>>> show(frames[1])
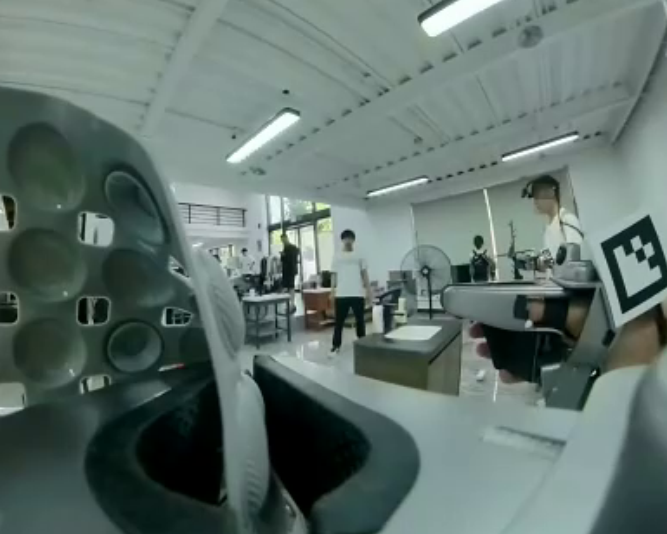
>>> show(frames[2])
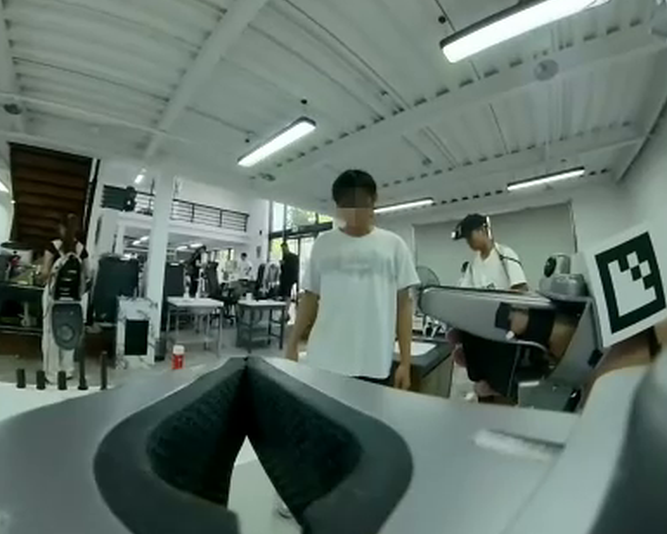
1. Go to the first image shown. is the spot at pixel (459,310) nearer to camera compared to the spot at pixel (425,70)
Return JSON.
{"estimate": true}
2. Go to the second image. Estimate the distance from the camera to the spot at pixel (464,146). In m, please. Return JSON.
{"estimate_m": 3.40}
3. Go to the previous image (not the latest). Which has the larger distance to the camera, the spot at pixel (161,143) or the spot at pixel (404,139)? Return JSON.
{"estimate": "spot at pixel (404,139)"}
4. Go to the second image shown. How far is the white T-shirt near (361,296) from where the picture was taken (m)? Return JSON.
{"estimate_m": 1.15}
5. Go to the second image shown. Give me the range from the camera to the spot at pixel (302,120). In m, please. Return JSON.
{"estimate_m": 2.13}
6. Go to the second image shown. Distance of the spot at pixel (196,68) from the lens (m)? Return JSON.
{"estimate_m": 1.45}
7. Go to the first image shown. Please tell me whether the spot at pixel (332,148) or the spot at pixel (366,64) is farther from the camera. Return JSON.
{"estimate": "spot at pixel (332,148)"}
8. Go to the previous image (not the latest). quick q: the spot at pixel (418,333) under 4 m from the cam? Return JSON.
{"estimate": true}
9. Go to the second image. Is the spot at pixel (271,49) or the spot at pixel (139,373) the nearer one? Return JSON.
{"estimate": "spot at pixel (271,49)"}
